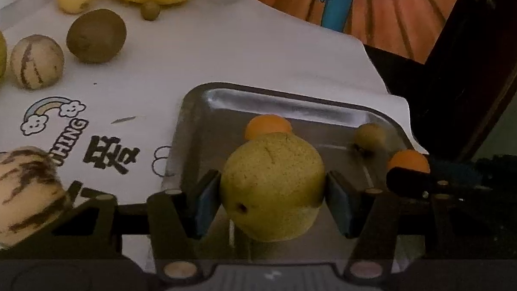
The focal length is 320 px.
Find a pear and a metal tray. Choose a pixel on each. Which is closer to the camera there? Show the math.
Pear: pixel (274, 177), depth ≈ 13.1 cm
Metal tray: pixel (217, 112), depth ≈ 26.4 cm
Depths: 13.1 < 26.4
Closer to the camera: pear
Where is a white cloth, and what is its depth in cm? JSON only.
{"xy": [212, 39], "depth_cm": 38.4}
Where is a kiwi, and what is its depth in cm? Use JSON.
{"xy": [95, 36], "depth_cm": 24.9}
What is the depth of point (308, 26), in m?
0.540
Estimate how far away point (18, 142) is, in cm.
16.5
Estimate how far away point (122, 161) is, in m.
0.191
